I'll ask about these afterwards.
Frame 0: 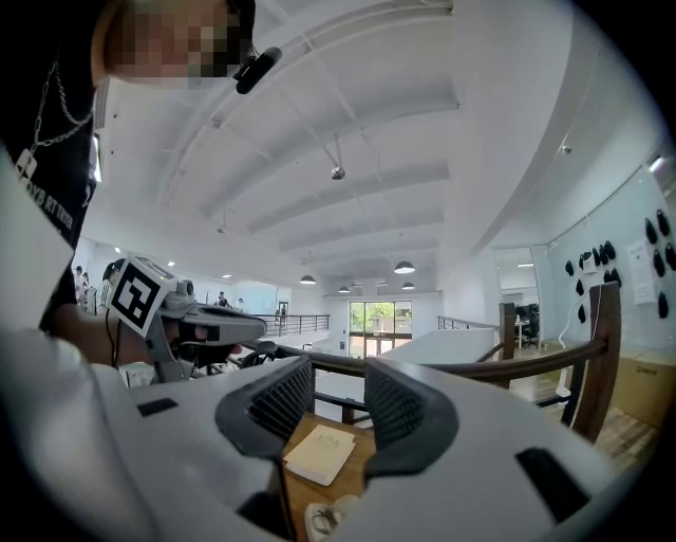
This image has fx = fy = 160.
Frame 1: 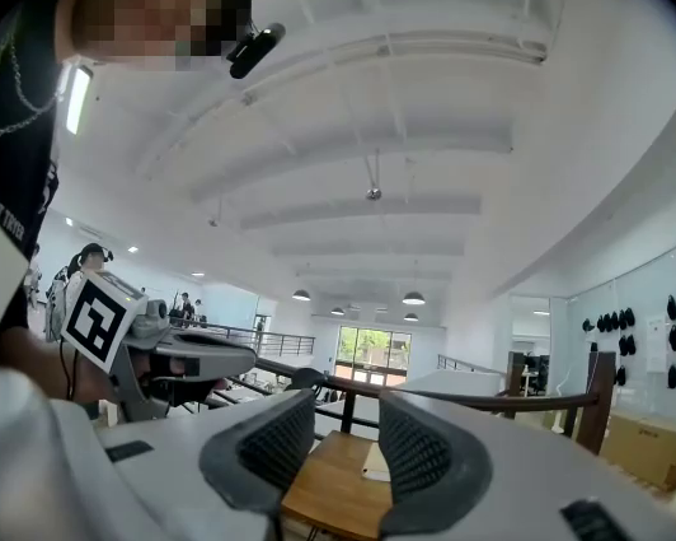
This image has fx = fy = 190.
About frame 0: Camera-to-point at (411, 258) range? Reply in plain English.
Estimated at 19.1 ft.
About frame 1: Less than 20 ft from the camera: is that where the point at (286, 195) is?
Yes
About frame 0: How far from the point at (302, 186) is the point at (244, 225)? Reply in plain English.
Around 9.0 ft, point to point.
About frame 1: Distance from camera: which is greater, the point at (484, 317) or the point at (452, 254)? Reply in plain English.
The point at (452, 254) is farther.
